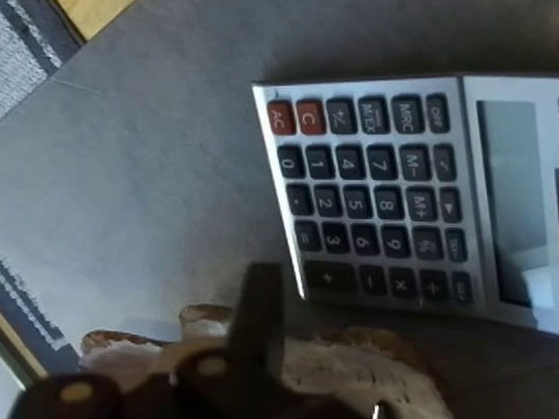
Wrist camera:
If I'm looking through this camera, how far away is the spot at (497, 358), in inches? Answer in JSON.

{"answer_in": 12.7}

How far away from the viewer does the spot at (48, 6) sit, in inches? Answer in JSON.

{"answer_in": 56.3}

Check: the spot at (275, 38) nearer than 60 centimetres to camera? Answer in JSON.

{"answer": true}

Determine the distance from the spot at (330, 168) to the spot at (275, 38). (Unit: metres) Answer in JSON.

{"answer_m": 0.057}

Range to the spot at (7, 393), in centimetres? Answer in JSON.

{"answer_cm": 180.0}

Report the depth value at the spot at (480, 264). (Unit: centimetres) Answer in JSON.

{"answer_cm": 28.9}

